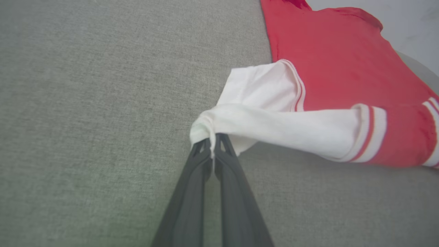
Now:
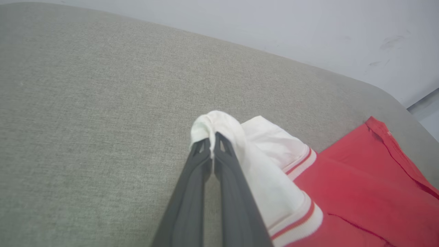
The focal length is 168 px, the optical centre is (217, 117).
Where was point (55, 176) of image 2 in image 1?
[145, 73]
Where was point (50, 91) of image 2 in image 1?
[124, 10]
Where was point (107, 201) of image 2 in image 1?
[194, 98]
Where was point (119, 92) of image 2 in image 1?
[186, 17]
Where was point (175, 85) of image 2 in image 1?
[235, 19]
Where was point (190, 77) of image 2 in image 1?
[247, 15]
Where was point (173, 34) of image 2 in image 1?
out of view
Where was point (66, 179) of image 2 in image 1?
[154, 76]
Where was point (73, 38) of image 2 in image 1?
out of view
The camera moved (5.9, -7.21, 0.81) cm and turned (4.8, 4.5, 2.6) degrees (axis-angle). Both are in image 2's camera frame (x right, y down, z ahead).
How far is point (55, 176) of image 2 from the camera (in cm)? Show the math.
Same point in image 1: (145, 73)
Lens distortion: too large to triangulate
Depth by eye ≈ 13.3 cm
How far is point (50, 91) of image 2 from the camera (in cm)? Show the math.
Same point in image 1: (124, 10)
Lens distortion: too large to triangulate
Depth by eye ≈ 17.6 cm
